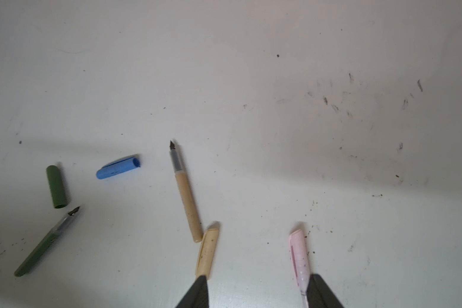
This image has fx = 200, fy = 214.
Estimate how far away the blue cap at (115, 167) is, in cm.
27.1
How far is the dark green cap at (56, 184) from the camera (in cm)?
27.9
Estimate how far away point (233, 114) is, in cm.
25.0
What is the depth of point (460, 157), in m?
0.199
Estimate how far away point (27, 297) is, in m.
0.268
